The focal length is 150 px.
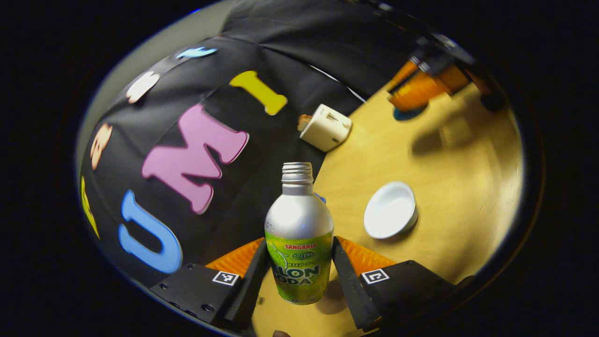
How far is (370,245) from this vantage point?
193 millimetres

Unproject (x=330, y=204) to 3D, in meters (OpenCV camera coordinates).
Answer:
(0.090, 0.108, 0.411)

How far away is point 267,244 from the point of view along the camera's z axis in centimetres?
11.1

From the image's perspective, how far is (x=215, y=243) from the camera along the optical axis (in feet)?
1.23

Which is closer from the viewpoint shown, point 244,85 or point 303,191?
point 303,191

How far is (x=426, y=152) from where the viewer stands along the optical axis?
0.608 feet

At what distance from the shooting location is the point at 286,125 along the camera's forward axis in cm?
62.0

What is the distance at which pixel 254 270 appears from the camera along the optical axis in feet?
0.26

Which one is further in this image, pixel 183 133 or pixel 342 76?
pixel 342 76

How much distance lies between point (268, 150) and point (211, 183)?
0.25 meters

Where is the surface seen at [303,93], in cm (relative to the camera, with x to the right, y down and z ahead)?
(2.3, -46.9, 70.0)

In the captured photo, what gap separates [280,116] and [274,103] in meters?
0.09

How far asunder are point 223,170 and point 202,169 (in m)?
0.07

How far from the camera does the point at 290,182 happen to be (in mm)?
113

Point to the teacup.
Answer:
(390, 209)

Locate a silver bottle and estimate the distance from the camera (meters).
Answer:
(299, 233), 0.098 meters

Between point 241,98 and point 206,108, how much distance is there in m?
0.16

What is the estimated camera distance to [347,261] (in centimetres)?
9.0

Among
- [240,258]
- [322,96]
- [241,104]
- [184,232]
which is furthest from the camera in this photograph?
[322,96]
